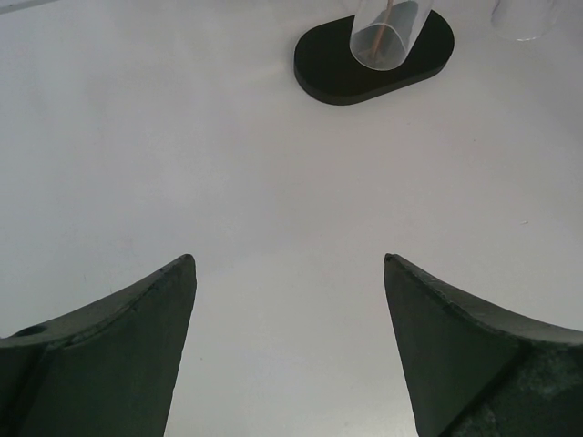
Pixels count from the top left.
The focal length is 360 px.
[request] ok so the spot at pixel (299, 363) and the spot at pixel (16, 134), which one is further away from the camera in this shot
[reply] The spot at pixel (16, 134), I'd say.
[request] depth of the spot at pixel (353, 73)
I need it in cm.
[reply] 44.3 centimetres, roughly.
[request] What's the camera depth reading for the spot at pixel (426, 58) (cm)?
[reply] Close to 45.5 centimetres.
